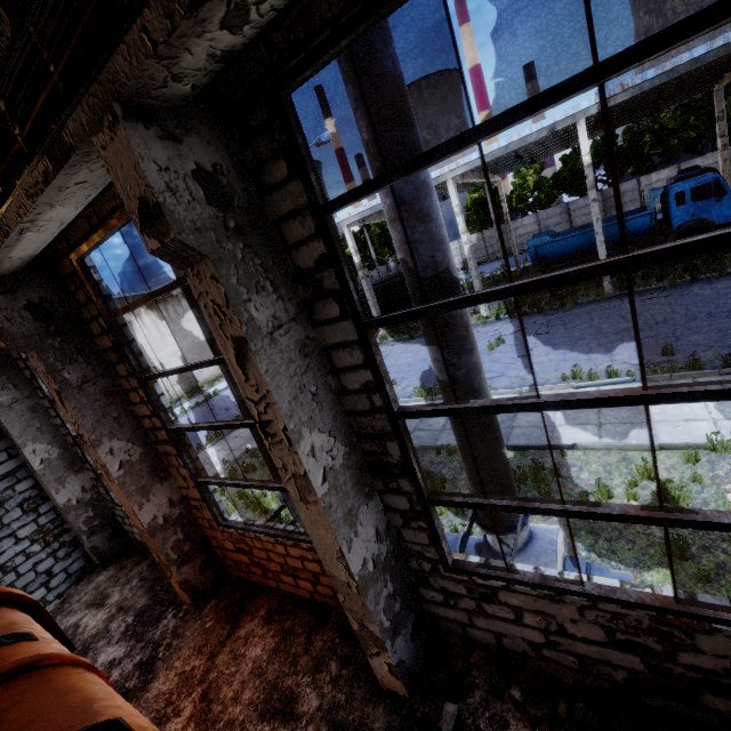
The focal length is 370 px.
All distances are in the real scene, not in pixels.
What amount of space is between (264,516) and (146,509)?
156 inches

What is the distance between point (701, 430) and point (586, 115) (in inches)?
569

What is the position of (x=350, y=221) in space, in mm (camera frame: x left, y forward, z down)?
(948, 22469, -8882)

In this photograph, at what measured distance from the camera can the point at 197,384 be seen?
3100cm

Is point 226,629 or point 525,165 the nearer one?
point 226,629

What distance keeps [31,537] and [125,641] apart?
12.9 feet

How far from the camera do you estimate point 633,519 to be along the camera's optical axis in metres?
2.93

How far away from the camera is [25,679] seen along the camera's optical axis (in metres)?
4.08

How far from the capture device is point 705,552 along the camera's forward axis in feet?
17.1

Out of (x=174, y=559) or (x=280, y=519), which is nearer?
(x=174, y=559)

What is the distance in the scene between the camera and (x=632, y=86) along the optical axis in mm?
14086

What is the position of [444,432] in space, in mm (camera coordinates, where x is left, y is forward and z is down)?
(-2340, 10773, 1970)

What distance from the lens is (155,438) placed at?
21.5 ft

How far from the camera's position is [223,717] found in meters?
4.96

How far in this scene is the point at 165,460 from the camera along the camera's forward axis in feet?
22.1

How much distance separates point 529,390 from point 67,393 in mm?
11180

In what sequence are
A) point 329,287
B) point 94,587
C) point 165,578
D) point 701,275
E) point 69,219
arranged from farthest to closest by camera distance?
point 701,275
point 94,587
point 165,578
point 69,219
point 329,287

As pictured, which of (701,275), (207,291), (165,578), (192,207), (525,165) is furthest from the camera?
(525,165)

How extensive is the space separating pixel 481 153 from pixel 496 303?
9177 millimetres

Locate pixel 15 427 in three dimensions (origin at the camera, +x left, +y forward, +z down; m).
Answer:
(7.98, 8.34, 1.42)

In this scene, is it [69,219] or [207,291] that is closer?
[207,291]

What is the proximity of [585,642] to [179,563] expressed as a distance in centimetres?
648

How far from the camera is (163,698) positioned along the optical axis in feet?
18.1
